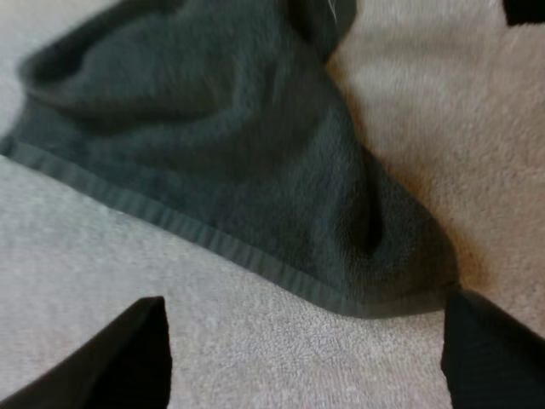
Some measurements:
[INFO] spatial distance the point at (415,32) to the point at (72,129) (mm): 209
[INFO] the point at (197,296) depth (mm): 277
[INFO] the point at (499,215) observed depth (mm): 280
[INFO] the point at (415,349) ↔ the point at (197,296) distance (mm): 116
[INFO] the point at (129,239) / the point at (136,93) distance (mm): 81
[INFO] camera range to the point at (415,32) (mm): 311
